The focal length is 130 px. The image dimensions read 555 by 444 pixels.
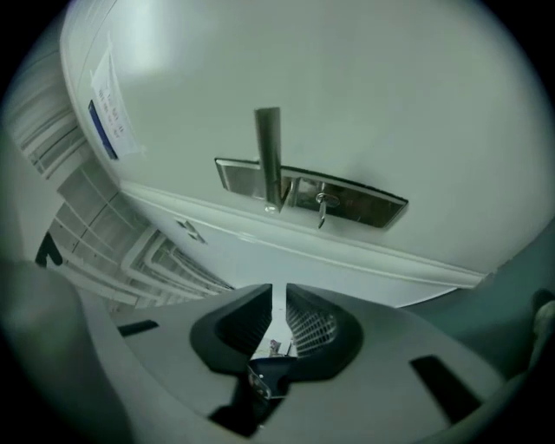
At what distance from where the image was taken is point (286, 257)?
42.2 centimetres

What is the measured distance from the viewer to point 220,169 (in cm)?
21.7

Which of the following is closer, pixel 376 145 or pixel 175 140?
pixel 376 145

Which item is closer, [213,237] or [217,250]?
[213,237]

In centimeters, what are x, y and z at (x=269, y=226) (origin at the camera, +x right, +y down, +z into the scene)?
(-2.4, 1.3, 31.1)

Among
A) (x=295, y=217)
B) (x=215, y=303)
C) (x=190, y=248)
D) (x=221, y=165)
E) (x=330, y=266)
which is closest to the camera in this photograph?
(x=215, y=303)

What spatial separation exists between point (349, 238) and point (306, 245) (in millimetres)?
100

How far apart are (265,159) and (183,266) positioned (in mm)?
1890

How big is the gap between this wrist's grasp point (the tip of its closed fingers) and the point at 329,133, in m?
0.171

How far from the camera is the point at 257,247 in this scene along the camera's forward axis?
43.9 centimetres

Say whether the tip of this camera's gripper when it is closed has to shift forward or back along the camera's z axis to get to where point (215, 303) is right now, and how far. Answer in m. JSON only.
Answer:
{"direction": "back", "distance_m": 0.039}

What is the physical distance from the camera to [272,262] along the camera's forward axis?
507 mm

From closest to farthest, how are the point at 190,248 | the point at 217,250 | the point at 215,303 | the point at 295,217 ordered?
the point at 215,303, the point at 295,217, the point at 217,250, the point at 190,248

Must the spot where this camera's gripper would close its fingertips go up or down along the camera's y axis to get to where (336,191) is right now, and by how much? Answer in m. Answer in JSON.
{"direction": "up", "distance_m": 0.096}

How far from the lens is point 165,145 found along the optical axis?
20.5 centimetres

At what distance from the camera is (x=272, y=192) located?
0.155m

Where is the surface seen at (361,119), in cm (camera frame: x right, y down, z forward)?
(8.8, -11.0, 10.7)

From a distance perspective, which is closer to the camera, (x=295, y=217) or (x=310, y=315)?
(x=310, y=315)

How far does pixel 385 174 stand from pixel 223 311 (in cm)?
22.1

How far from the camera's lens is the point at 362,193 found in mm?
166

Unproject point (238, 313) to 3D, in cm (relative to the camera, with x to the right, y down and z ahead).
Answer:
(-2.4, 5.4, 6.7)

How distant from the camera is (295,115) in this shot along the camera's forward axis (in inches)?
5.01

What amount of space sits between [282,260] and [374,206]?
1.153 feet

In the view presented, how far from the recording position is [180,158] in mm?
226

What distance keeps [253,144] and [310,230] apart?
0.199 meters

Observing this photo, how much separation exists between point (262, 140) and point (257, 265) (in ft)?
1.928

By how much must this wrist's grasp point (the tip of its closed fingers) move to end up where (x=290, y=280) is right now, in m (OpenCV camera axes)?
(0.062, 0.250, 0.533)
